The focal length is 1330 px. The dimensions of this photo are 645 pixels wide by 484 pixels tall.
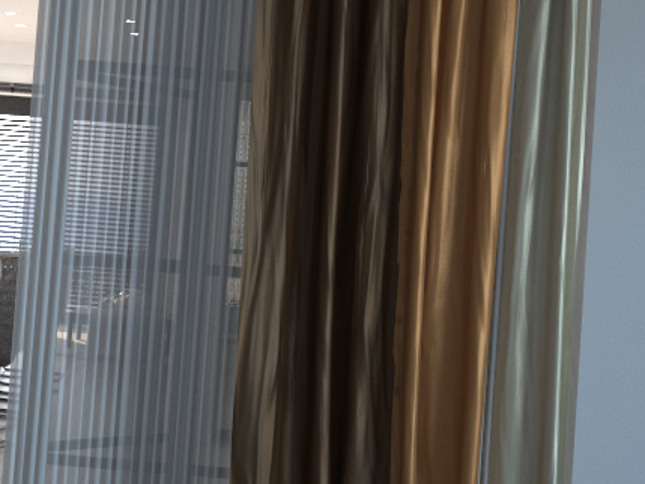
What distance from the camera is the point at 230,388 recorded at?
3241mm

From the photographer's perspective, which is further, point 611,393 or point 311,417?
point 611,393

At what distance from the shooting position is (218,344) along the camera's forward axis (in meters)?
3.22

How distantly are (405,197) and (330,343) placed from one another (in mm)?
398

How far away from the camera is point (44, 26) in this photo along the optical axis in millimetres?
3182

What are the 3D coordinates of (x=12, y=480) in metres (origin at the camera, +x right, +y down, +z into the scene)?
(-0.75, 0.58, 3.19)

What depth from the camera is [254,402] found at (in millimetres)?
3064

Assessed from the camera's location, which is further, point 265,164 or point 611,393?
point 611,393

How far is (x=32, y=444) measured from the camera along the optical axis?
318 cm

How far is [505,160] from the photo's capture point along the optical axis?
3.28 m

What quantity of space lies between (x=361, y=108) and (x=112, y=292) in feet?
2.44

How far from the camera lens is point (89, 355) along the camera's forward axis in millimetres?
3218

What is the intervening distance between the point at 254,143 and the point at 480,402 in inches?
31.2

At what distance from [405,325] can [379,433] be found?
261 mm

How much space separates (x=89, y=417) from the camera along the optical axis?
3194 millimetres

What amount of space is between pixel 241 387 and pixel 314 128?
63 centimetres

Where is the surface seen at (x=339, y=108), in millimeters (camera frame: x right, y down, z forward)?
(38, -311, 3129)

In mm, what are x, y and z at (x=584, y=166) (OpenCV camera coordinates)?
(646, -191, 3416)

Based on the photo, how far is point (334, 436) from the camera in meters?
3.21

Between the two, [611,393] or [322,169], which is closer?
[322,169]

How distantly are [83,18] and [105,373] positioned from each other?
2.85ft
